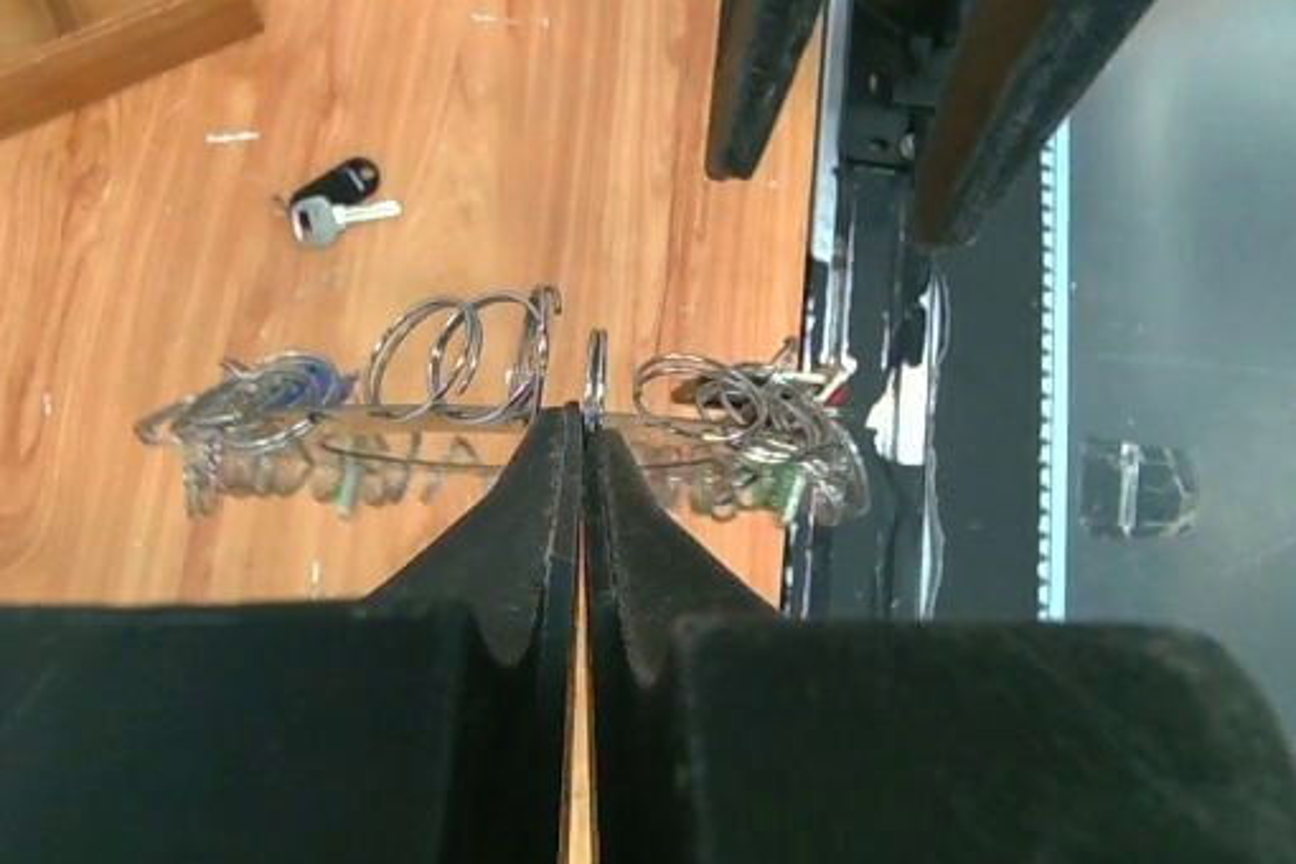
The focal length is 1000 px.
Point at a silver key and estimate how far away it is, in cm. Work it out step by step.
Location: (318, 219)
Endpoints: (292, 227), (394, 202)
Span in pixels = sqrt((394 - 292)**2 + (227 - 202)**2) = 105 px
Real span ~ 5.1 cm
Depth = focal length * real span / span in pixels = 1000 * 5.1 / 105 = 48.6 cm
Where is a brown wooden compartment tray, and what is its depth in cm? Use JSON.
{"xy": [6, 11], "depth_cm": 50.9}
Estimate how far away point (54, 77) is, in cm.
47.4
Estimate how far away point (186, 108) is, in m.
0.505
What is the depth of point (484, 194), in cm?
49.8
